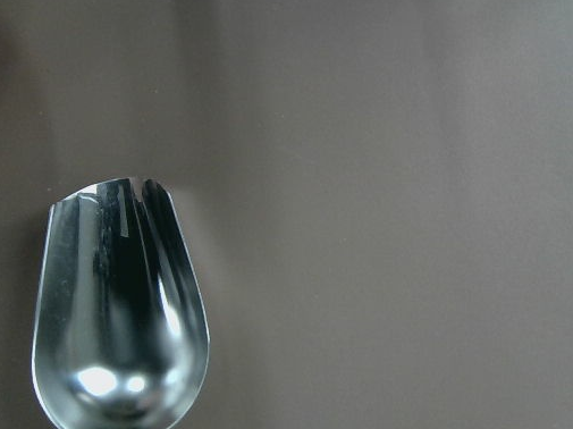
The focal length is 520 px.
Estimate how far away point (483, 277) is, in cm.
33.3
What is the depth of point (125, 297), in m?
0.306
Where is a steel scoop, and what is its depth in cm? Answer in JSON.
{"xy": [117, 320], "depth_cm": 30.4}
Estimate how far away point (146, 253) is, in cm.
31.0
